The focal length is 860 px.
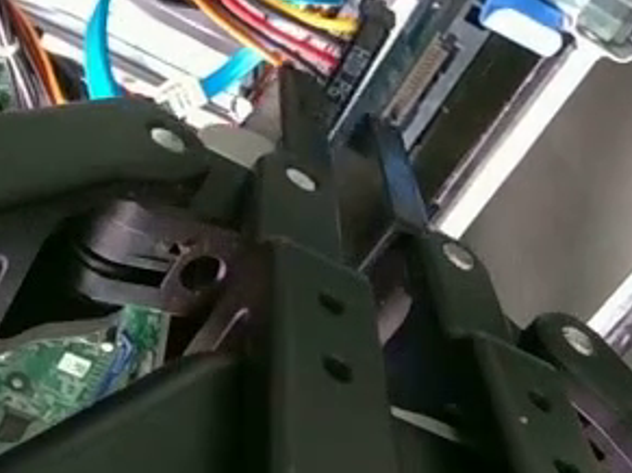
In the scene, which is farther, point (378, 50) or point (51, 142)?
point (378, 50)

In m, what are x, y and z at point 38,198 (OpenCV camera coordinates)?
(-0.029, -0.004, 0.089)

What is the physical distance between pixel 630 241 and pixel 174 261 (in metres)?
0.16

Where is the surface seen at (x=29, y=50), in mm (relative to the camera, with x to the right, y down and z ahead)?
(-91, -59, 264)

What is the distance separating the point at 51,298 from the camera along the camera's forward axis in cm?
10.9

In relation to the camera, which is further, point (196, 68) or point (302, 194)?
point (196, 68)

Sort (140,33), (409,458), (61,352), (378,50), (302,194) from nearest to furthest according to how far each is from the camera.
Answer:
(409,458) < (302,194) < (378,50) < (140,33) < (61,352)

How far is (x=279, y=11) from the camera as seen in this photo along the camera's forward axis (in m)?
0.17

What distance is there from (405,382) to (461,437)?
0.063 feet

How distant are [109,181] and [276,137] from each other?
0.05m

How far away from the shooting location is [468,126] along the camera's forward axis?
0.20m

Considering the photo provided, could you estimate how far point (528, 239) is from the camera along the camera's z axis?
0.29 m

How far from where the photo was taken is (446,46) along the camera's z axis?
18.7 cm

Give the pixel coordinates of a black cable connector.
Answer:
(365,53)

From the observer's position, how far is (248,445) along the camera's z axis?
7.7 centimetres

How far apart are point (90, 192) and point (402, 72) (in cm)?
11.2

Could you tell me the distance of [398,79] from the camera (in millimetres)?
194

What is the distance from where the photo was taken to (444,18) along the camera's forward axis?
7.36 inches
